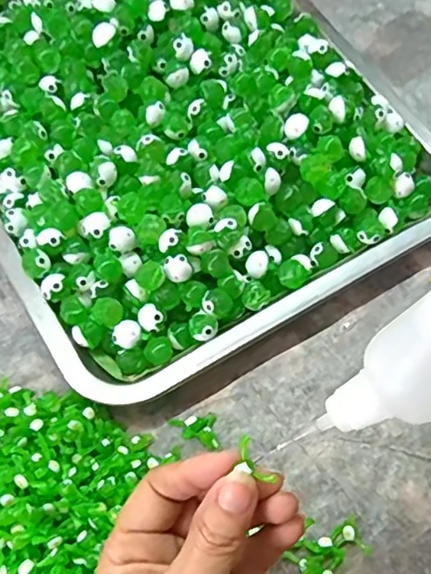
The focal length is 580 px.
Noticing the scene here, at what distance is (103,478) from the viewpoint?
279mm

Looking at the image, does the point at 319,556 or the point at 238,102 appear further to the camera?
the point at 238,102

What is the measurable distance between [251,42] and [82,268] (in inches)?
7.25

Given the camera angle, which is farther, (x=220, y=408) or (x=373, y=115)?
(x=373, y=115)

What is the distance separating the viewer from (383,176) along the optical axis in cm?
34.3

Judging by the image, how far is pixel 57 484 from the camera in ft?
0.882

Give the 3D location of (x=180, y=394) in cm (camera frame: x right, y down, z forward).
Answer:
(-1.9, 6.0, 31.5)

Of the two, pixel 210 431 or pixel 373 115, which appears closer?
pixel 210 431

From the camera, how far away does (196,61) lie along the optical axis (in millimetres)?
383

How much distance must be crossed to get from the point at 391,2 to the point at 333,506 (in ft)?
1.193

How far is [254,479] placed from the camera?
0.654 feet

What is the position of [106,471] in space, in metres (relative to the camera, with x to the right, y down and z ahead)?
(-0.054, 0.092, 0.282)

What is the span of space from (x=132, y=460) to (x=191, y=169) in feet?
0.545

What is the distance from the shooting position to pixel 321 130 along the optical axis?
357 millimetres

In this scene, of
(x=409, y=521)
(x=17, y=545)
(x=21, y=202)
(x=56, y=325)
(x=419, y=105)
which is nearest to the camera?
(x=17, y=545)

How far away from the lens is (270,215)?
1.090 ft

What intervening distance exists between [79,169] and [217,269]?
0.312 feet

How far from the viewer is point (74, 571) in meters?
0.253

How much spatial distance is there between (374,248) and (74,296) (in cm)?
17.0

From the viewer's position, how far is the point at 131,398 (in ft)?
0.981

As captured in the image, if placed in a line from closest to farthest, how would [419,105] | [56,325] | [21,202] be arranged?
[56,325] < [21,202] < [419,105]

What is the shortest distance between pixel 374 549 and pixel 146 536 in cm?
12.6

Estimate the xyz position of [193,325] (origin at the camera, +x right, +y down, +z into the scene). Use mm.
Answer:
(-11, 21, 311)
